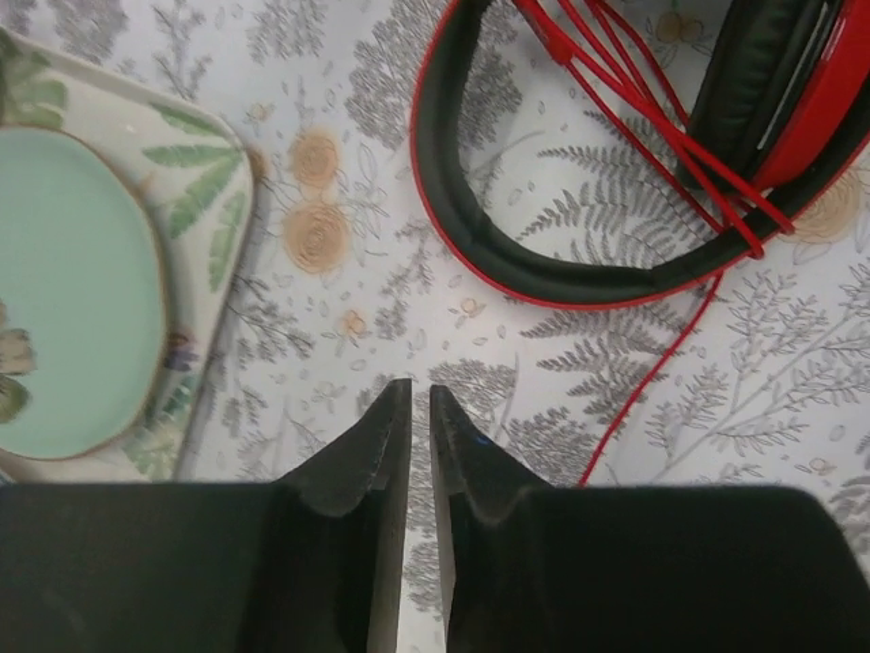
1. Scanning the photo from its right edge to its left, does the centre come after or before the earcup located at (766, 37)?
after
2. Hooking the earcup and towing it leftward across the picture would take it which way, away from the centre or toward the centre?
toward the centre
